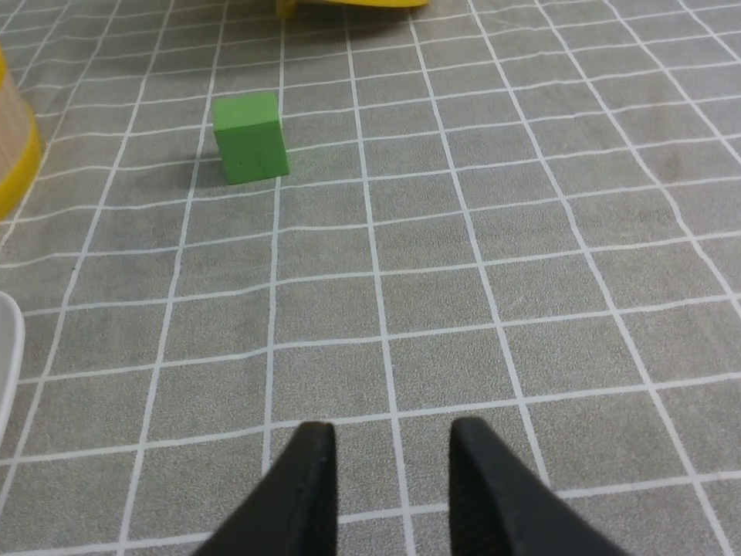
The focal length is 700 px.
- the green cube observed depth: 0.388 metres.
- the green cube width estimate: 0.035 metres.
